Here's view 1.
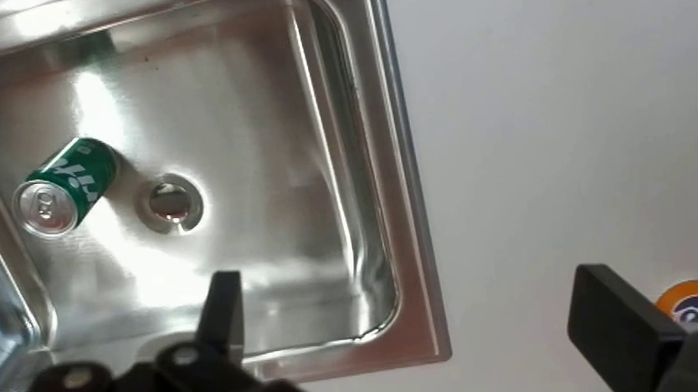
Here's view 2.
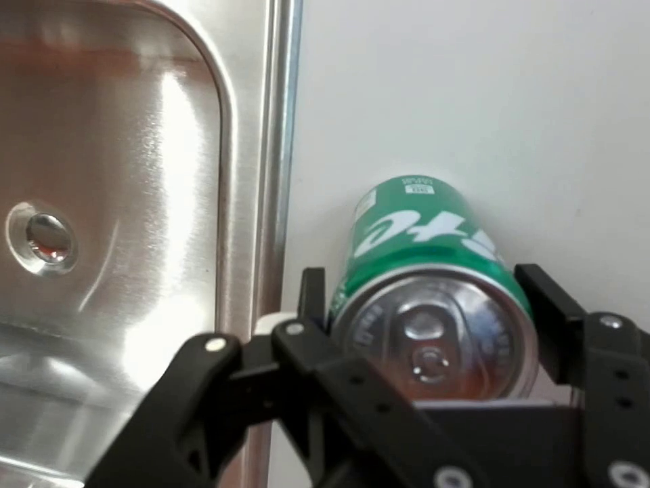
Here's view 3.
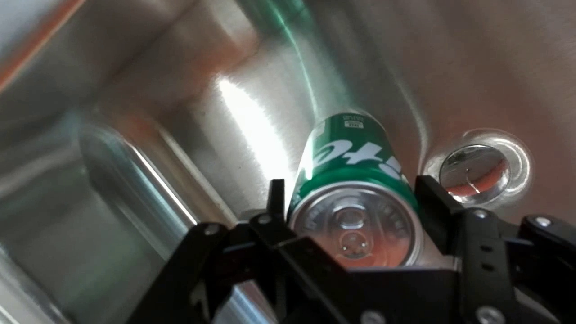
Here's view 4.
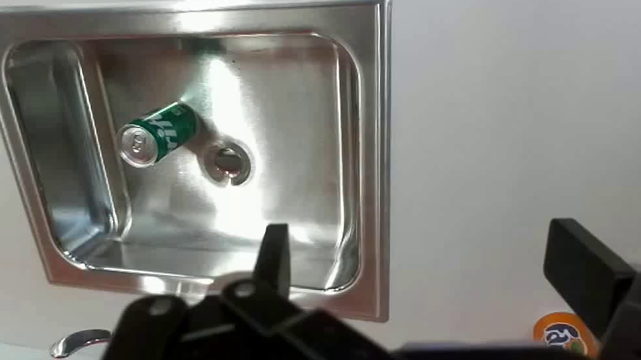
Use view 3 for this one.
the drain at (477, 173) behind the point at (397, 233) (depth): 9.1 cm
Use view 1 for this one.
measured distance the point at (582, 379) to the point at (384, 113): 30.0 cm
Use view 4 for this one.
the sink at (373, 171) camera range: 50.2 cm
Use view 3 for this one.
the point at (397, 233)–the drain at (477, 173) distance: 12.5 cm
